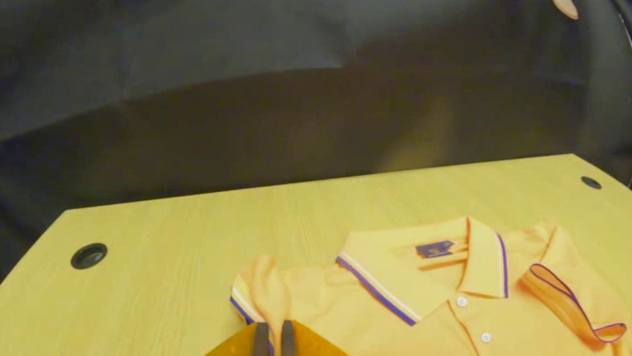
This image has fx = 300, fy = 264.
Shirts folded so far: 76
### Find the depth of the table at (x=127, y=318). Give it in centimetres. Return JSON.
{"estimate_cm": 23.5}

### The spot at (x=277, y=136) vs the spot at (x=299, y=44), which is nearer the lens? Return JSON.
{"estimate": "spot at (x=299, y=44)"}

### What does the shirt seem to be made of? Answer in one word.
Fabric

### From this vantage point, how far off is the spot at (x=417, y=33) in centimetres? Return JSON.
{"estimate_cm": 36.5}

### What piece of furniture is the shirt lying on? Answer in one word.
Table

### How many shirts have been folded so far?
So far, 76 shirts have been folded.

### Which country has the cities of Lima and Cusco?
Peru

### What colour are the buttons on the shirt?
The buttons on the shirt are white.

